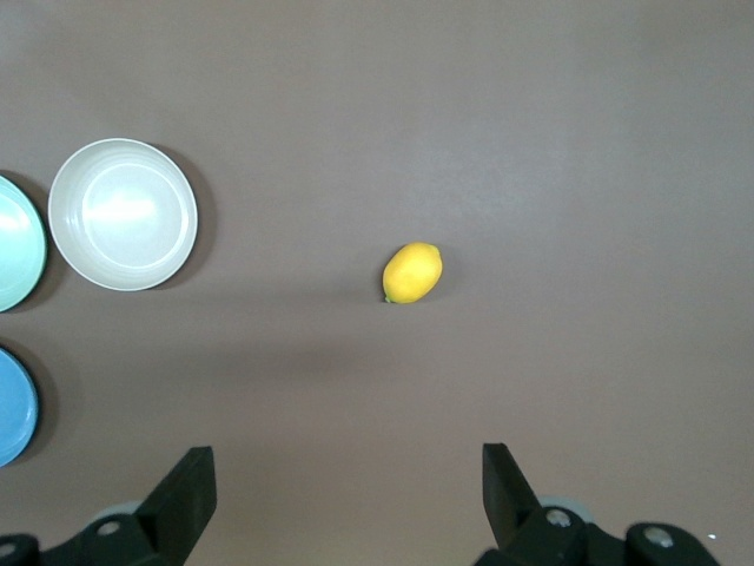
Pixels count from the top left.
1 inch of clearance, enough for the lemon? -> No.
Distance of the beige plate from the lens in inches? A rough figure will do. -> 24 inches.
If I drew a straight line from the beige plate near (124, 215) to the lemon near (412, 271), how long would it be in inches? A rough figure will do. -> 16 inches.
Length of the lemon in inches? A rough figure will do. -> 4 inches.
